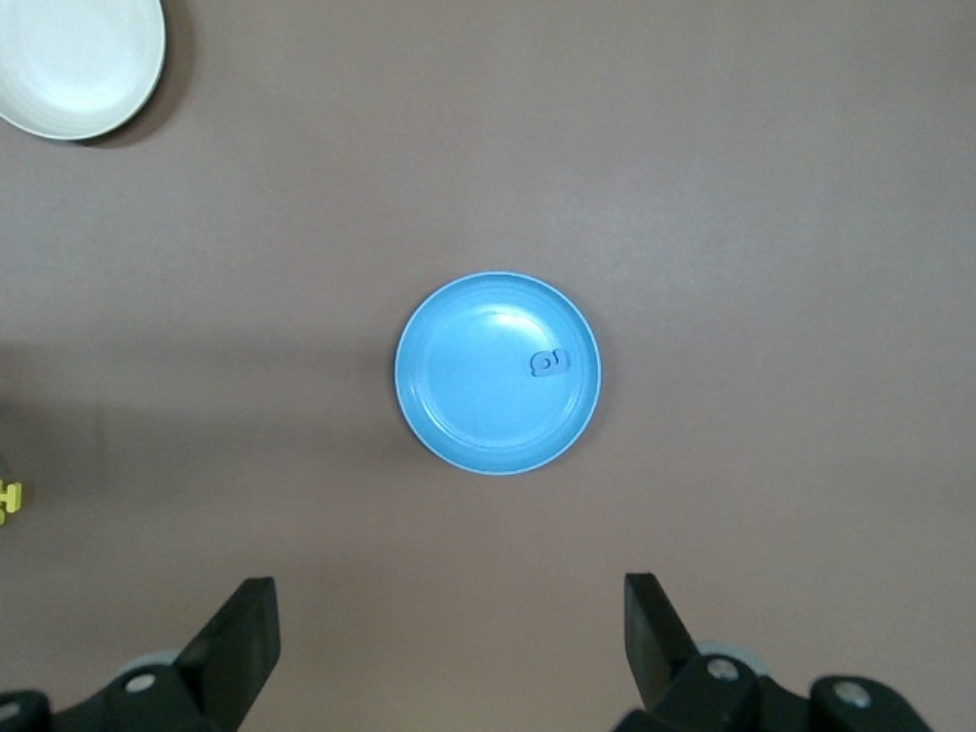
The blue plate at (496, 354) sideways from the fingers: how far in m?
Answer:
Right by 0.020 meters
At what distance from the camera does the blue plate appear in m?
Answer:
0.581 meters
